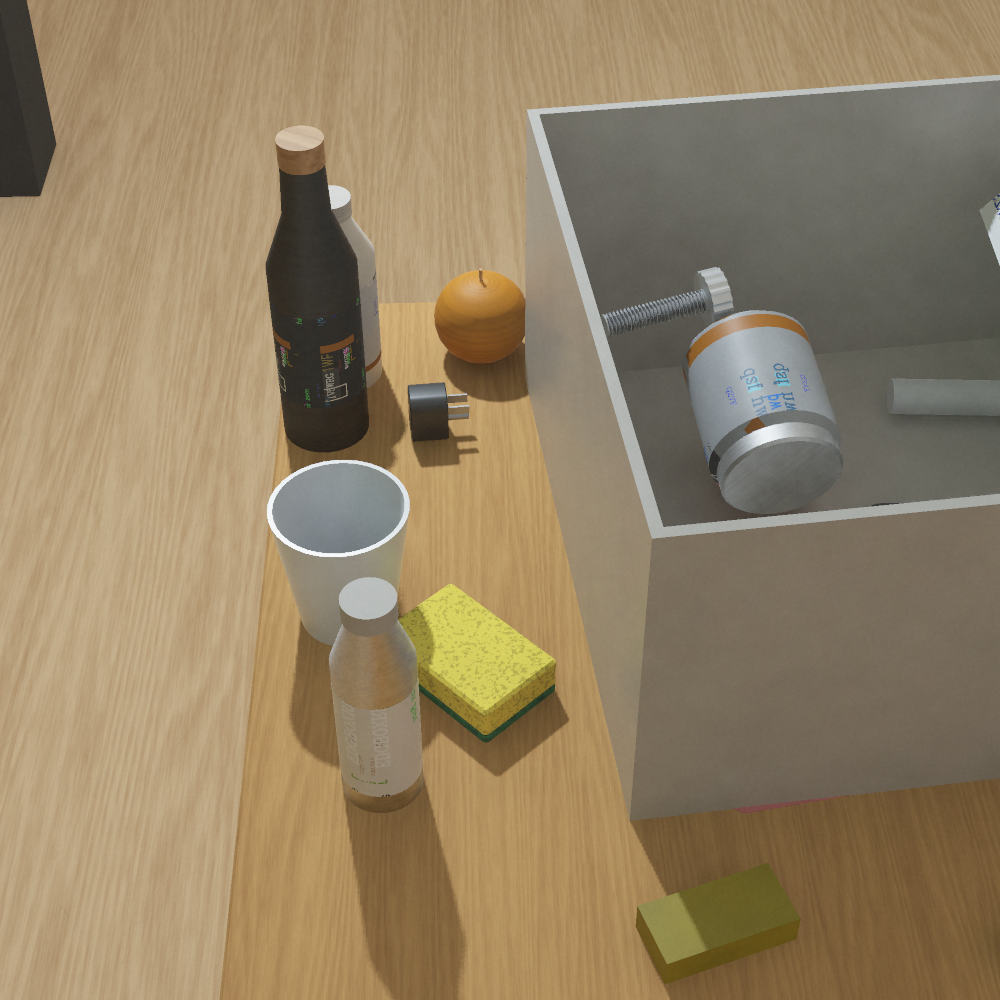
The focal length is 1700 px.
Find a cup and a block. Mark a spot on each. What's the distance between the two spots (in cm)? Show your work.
Cup: at (337, 524), depth ≈ 106.1 cm
Block: at (717, 923), depth ≈ 87.9 cm
Offset in the image plane ≈ 29.6 cm
Depth offset = 106.1 - 87.9 = 18.2 cm
Distance = √(offset in the image plane² + depth offset²) = √(29.6² + 18.2²) = 34.7 cm
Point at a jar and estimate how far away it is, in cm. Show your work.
Position in the image: (762, 412)
Edge pixels: (700, 432), (825, 390)
Size in pixels = √((825 - 700)² + (432 - 390)²) = 132 px
Real size ≈ 8.2 cm
Depth = focal length × real size / size in pixels = 1700 × 8.2 / 132 = 105.6 cm
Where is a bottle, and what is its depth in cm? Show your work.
Position in the image: (376, 700)
Edge pixels: (333, 697), (418, 692)
Size in pixels = √((418 - 333)² + (697 - 692)²) = 85 px
Real size ≈ 4.5 cm
Depth = focal length × real size / size in pixels = 1700 × 4.5 / 85 = 90.0 cm
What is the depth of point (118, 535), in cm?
246.4
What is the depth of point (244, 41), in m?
3.56
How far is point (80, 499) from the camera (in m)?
2.52
